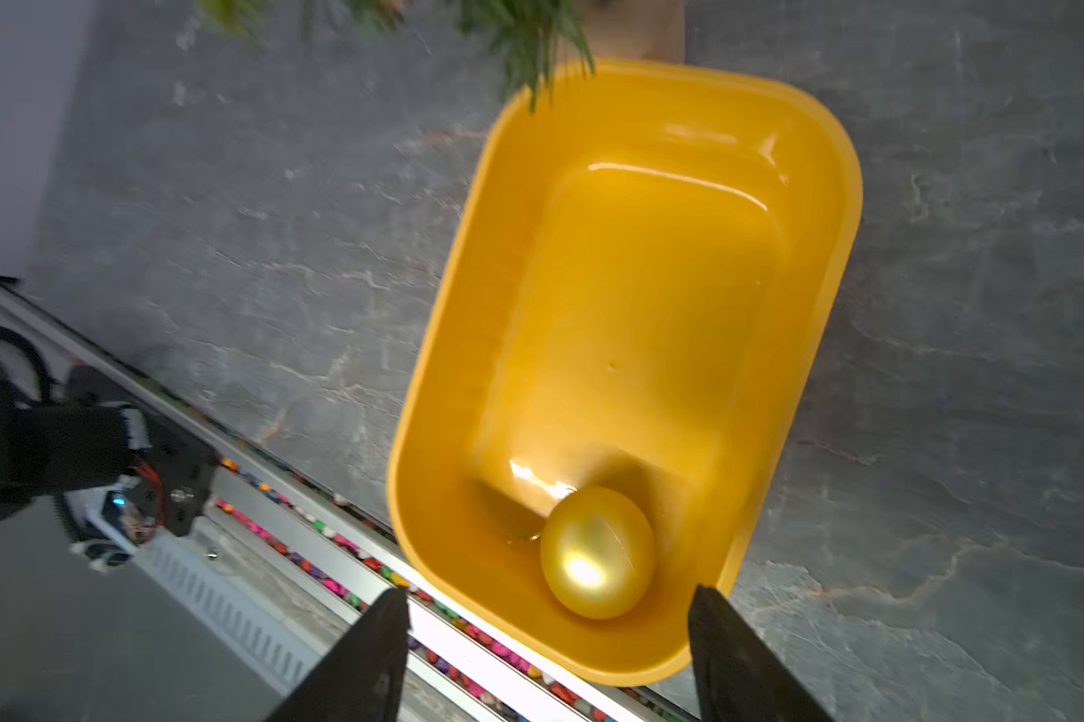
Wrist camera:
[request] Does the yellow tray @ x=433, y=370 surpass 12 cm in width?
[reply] yes
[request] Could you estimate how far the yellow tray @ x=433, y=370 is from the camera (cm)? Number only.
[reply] 22.2
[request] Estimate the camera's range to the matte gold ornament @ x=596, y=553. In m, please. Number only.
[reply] 0.203
